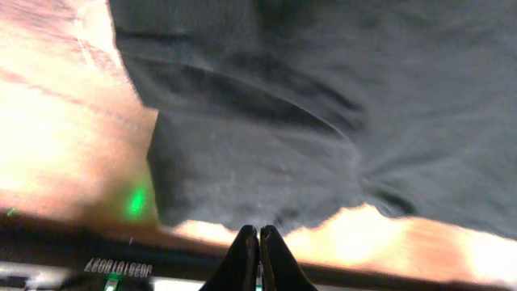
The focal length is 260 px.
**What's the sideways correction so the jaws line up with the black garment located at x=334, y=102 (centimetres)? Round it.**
right by 4

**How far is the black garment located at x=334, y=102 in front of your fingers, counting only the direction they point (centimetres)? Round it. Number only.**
6

